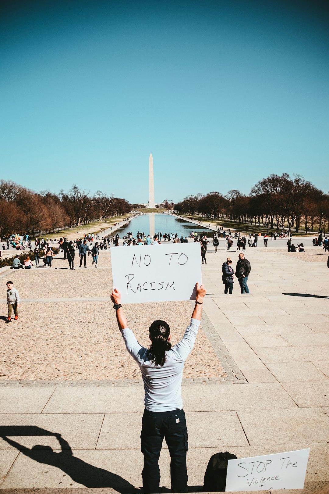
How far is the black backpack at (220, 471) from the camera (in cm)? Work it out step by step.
Opposite edges: (226, 451), (212, 491)
Actual span ≈ 38.0 cm
Span in the image = √((226 − 212)² + (491 − 451)²) = 42 px
Focal length ≈ 320 px
Distance = focal length × actual span / span in the image = 320 × 38.0 / 42 = 289.5 cm
